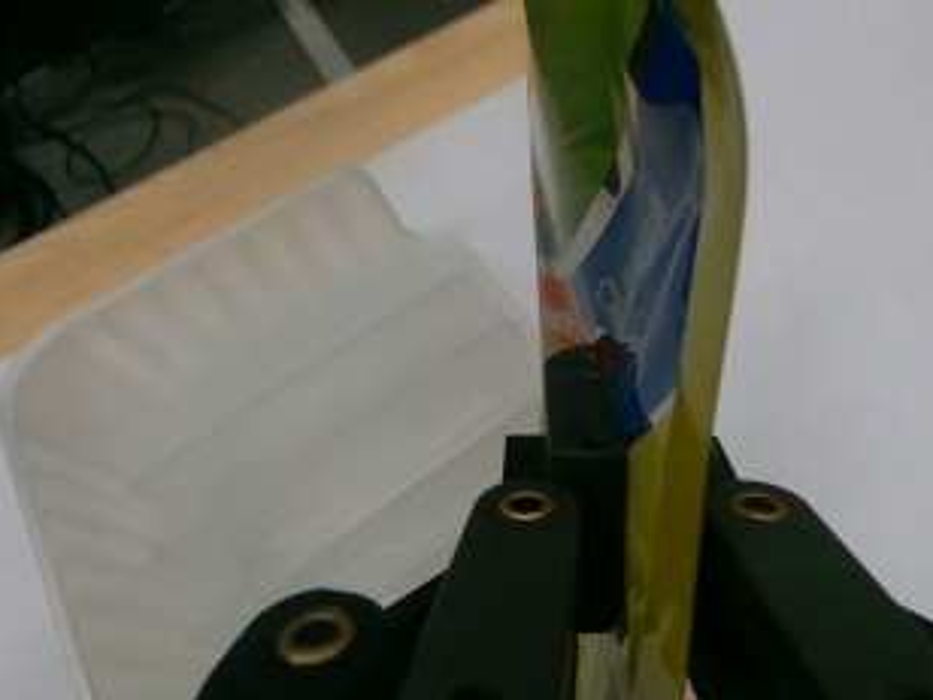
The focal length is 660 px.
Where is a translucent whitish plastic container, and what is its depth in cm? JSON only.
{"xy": [258, 416], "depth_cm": 24.8}
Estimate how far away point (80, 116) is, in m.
1.412
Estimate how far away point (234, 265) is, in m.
0.207
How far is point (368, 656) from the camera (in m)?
0.056
